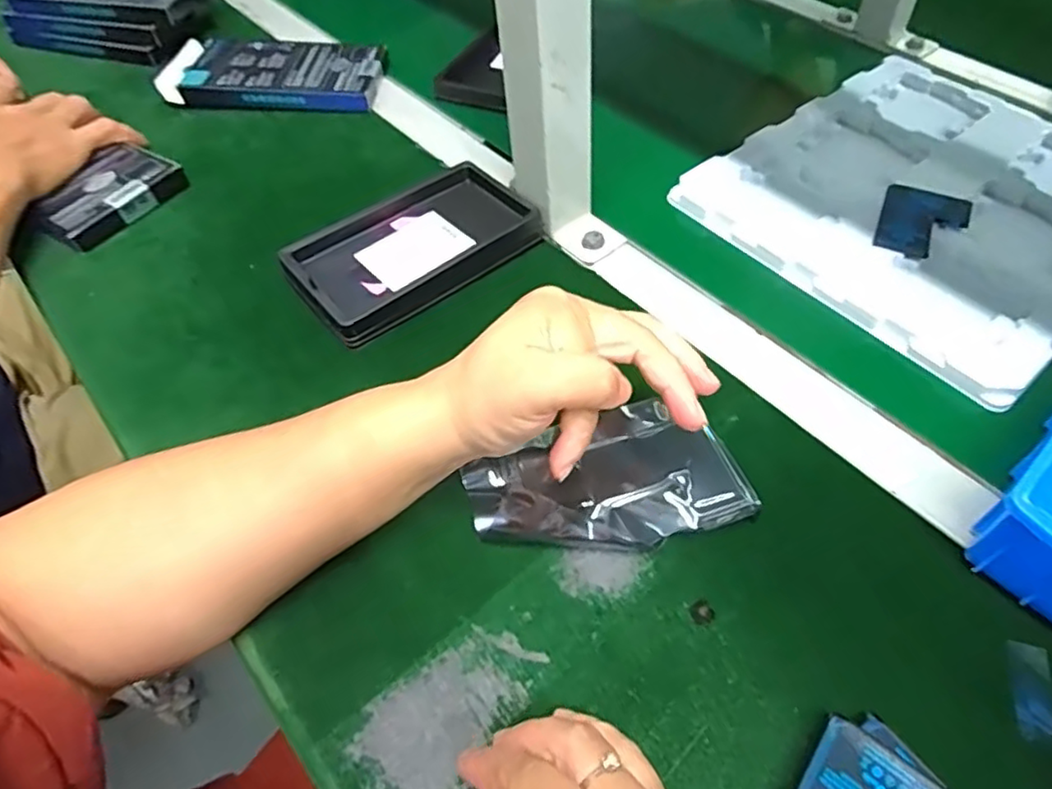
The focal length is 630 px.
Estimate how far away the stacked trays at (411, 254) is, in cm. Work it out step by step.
Edge pixels: (306, 302), (512, 191)
Physical size ≈ 16.3 cm
Size in pixels = √((512 - 306)² + (302 - 191)²) = 234 px
Distance from the camera = focal length · physical size / size in pixels = 630 · 16.3 / 234 = 43.9 cm
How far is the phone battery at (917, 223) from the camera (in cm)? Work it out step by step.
Edge pixels: (881, 206), (968, 226)
Physical size ≈ 6.5 cm
Size in pixels = √((968 - 881)² + (226 - 206)²) = 89 px
Distance from the camera = focal length · physical size / size in pixels = 630 · 6.5 / 89 = 46.0 cm
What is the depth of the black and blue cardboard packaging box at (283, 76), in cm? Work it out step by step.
Edge pixels: (160, 71), (379, 80)
Physical size ≈ 20.3 cm
Size in pixels = √((379 - 160)² + (80 - 71)²) = 219 px
Distance from the camera = focal length · physical size / size in pixels = 630 · 20.3 / 219 = 58.4 cm
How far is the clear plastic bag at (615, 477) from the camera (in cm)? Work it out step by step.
Edge pixels: (473, 525), (726, 448)
Physical size ≈ 14.3 cm
Size in pixels = √((726 - 473)² + (525 - 448)²) = 264 px
Distance from the camera = focal length · physical size / size in pixels = 630 · 14.3 / 264 = 34.1 cm
